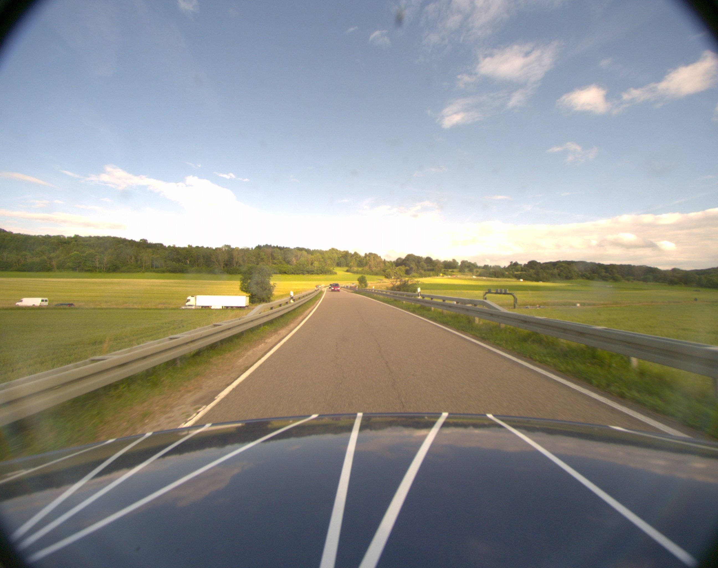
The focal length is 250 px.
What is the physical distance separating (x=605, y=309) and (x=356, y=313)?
8020 cm

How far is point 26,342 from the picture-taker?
27003mm

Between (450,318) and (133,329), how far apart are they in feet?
145

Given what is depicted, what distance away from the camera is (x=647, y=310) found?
62.1 metres

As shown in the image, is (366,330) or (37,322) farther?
(37,322)

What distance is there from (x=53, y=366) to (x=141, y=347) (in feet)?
22.5

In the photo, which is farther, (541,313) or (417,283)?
(541,313)

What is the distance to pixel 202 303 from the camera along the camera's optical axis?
71028 mm

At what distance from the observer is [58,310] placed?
5533 cm

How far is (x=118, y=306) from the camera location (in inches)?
2413

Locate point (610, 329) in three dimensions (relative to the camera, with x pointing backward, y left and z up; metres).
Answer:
(-35.44, -35.20, -5.90)

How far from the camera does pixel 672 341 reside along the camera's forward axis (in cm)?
2760

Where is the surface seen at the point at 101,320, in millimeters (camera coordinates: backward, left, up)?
(-42833, 43920, -5728)

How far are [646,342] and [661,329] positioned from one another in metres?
10.3

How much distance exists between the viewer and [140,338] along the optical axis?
29768 millimetres

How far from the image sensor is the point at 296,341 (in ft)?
24.8

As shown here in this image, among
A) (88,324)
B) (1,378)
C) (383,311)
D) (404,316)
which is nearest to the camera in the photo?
(404,316)

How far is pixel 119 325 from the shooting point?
38634mm

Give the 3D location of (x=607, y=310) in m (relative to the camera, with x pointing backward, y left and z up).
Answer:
(-63.23, -62.05, -6.00)

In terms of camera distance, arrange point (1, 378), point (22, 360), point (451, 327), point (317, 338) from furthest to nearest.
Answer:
1. point (22, 360)
2. point (1, 378)
3. point (451, 327)
4. point (317, 338)

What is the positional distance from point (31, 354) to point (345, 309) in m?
28.2

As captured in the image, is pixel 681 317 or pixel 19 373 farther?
pixel 681 317

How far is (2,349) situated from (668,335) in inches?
2803
